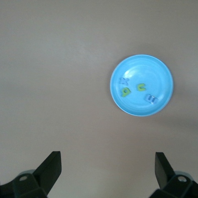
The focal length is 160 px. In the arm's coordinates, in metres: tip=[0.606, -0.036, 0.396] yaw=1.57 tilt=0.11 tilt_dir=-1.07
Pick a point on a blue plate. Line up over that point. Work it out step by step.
Blue plate: pixel (145, 68)
Going straight down, the gripper lands at: (126, 102)
Gap right in the image ≈ 0.066 m
Gap up in the image ≈ 0.113 m
Image right, in the arm's axes = (cos(yaw), sin(yaw)) = (cos(1.57), sin(1.57)) = (0.001, 1.000)
Image up, in the arm's axes = (-sin(yaw), cos(yaw)) = (-1.000, 0.001)
Move = gap right × image right + gap up × image up = 0.066 × (0.001, 1.000) + 0.113 × (-1.000, 0.001) = (-0.113, 0.066) m
New position = tip + move = (0.606, -0.036) + (-0.113, 0.066) = (0.493, 0.030) m
Distance to move = √((-0.113)² + 0.066²) = 0.131 m
Lined up before moving (within 0.02 m)? 0.131 ≥ 0.02, so no
